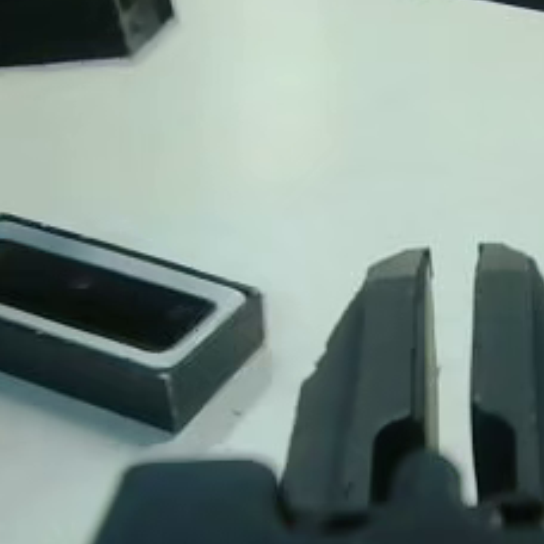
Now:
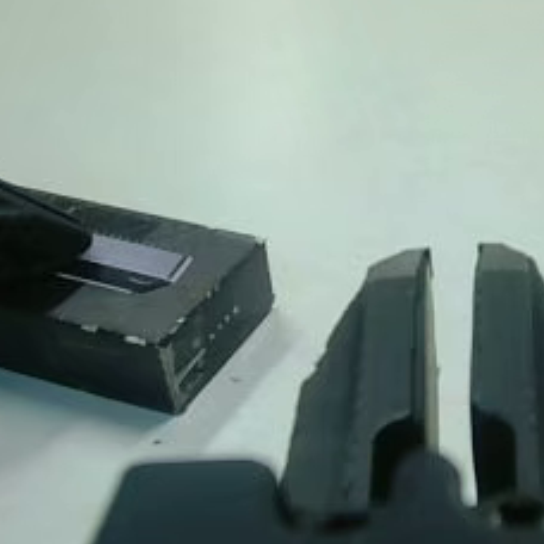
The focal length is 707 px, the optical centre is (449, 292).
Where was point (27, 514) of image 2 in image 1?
[34, 525]
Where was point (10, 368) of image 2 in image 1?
[23, 379]
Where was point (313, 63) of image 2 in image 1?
[328, 84]
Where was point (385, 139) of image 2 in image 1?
[393, 167]
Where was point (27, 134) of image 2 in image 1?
[47, 142]
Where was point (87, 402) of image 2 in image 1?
[94, 417]
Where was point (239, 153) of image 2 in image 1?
[251, 174]
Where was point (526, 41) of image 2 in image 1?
[536, 74]
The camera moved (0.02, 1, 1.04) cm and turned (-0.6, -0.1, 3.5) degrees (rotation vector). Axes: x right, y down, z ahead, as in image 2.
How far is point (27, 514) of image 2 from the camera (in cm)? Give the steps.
Same point in image 1: (34, 525)
Lens distortion: small
Corrected for the turn = (34, 525) rotated by (0.6, 0.1, -3.5) degrees = (52, 541)
Shift in y = 541 - 514 = 27 px
Pixels from centre = 541 - 292 = 249 px
Depth = (focal length * move down - pixels from centre * move ahead) / shift = (707 * 1 - 249 * 1.04) / 27 = (707 - 258.96) / 27 = 448.04 / 27 = 16.6 cm
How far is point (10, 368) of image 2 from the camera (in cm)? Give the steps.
Same point in image 1: (23, 379)
Lens distortion: small
Corrected for the turn = (23, 379) rotated by (0.6, 0.1, -3.5) degrees = (31, 397)
Shift in y = 397 - 368 = 29 px
Pixels from centre = 397 - 292 = 105 px
Depth = (focal length * move down - pixels from centre * move ahead) / shift = (707 * 1 - 105 * 1.04) / 29 = (707 - 109.2) / 29 = 597.8 / 29 = 20.6 cm
